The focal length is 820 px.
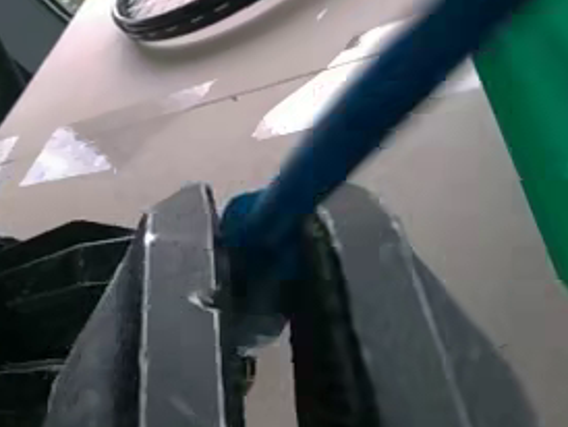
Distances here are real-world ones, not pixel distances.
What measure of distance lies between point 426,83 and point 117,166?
441 mm

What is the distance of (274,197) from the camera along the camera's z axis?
0.267 ft

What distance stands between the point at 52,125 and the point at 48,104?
0.04 metres

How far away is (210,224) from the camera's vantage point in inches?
3.36

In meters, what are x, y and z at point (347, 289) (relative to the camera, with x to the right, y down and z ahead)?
(0.005, 0.007, 0.075)

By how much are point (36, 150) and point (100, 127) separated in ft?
0.30

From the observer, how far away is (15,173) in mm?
618

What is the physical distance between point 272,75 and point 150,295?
37.4 cm

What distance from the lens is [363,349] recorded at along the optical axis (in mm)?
69

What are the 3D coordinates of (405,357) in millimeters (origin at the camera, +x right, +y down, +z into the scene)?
(9, 11, 69)

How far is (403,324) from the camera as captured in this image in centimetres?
7.2

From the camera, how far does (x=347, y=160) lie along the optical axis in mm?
75

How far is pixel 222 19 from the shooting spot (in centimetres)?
52.4

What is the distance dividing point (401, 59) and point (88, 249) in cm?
11.9

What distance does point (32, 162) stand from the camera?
605 mm

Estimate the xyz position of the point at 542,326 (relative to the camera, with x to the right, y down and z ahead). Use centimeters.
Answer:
(6.8, 3.0, 23.6)

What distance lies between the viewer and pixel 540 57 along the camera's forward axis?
20.1 centimetres
